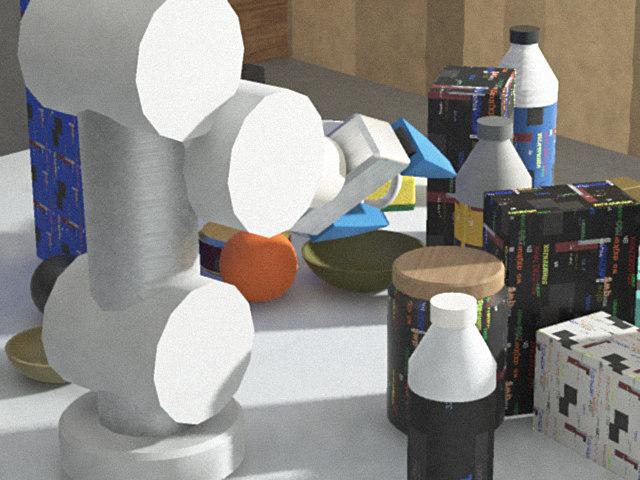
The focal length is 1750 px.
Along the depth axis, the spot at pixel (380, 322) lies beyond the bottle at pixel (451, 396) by 1.2 feet.
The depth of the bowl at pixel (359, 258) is 5.3 feet.
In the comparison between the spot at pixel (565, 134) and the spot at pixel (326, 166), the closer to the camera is the spot at pixel (326, 166).
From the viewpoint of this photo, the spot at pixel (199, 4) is 3.6 feet away.
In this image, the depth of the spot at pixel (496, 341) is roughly 4.1 feet.
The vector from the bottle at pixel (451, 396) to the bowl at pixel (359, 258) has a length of 1.6 feet.
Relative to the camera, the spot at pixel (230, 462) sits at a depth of 4.0 feet.
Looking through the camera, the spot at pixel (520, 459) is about 4.1 feet away.
